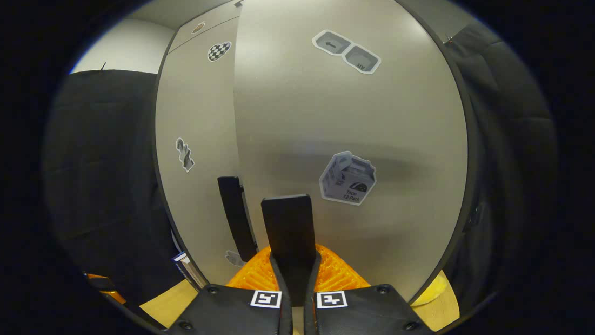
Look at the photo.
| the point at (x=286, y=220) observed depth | 4 inches. |
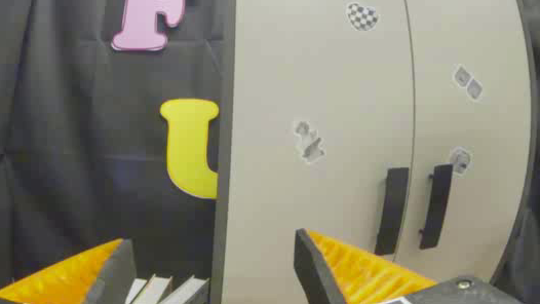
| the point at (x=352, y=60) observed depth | 18 inches. |
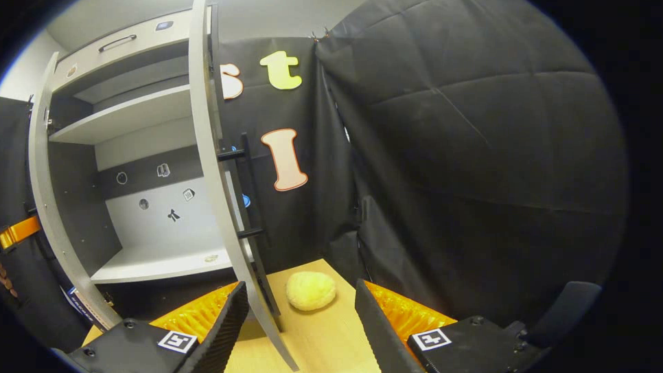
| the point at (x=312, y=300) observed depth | 25 inches. |
